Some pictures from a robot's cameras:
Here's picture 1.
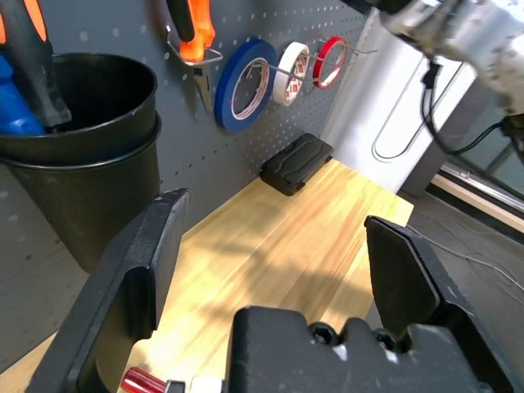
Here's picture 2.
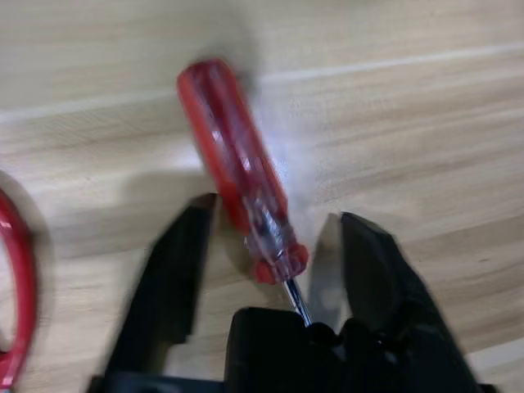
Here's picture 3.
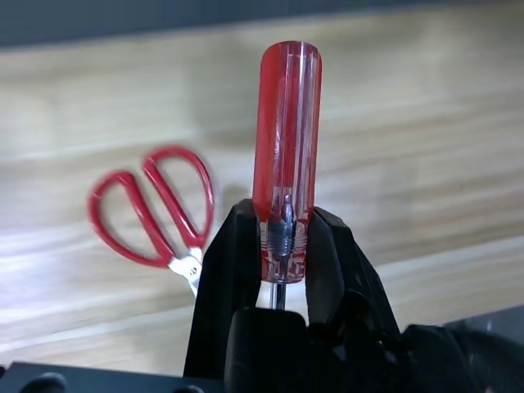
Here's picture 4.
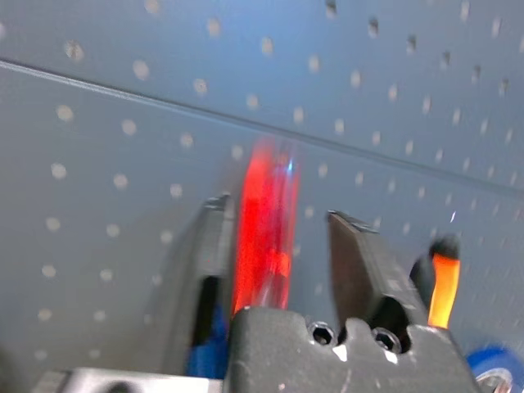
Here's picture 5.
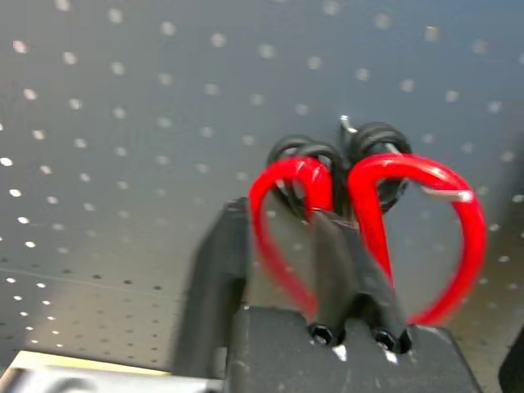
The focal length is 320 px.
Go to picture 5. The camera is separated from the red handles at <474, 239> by 12.1 cm.
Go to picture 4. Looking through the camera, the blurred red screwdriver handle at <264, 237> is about 16.9 cm away.
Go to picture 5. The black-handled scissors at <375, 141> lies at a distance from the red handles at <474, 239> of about 6.0 cm.
